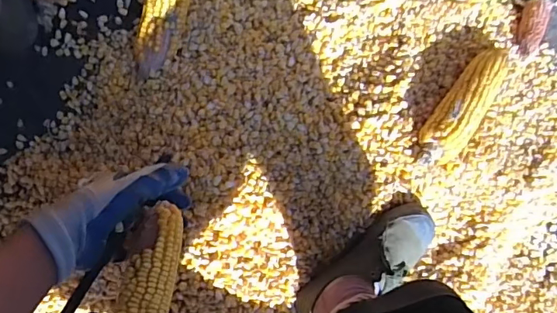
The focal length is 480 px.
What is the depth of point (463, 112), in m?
0.66
